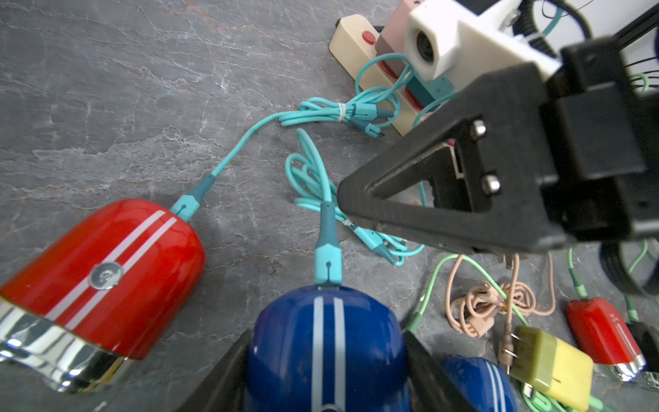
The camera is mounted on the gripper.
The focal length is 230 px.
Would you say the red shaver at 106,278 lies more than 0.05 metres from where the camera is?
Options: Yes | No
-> Yes
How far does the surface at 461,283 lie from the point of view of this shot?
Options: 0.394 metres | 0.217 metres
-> 0.217 metres
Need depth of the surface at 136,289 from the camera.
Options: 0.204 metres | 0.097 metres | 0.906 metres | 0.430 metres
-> 0.097 metres
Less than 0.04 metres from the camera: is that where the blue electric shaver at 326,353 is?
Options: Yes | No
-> No
